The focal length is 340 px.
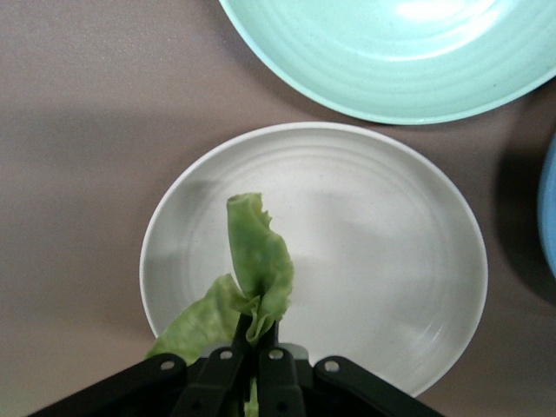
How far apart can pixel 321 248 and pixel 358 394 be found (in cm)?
11.0

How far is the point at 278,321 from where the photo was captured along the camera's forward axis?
5.57 inches

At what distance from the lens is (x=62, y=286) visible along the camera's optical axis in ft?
0.75

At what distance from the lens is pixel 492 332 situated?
0.720 feet

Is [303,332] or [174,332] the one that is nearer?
[174,332]

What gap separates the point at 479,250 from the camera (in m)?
0.18

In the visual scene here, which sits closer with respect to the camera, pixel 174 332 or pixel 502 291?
pixel 174 332

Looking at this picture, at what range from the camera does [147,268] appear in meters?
0.19

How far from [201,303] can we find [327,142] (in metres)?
0.10

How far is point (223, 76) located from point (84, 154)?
3.76 inches

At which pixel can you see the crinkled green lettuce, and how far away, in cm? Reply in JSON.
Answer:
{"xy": [258, 261], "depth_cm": 14.8}

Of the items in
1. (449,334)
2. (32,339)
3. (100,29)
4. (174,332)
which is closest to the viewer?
(174,332)

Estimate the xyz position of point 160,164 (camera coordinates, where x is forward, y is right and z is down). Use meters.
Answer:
(0.197, -0.071, -0.028)

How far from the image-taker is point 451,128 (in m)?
0.18

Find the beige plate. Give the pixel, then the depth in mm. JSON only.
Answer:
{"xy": [373, 252], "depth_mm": 200}

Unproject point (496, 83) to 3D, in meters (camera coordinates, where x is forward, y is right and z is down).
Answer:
(0.156, 0.101, -0.060)

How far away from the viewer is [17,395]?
265 mm

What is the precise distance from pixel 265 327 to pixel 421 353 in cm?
12.8

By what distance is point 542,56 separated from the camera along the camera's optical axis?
0.495 ft
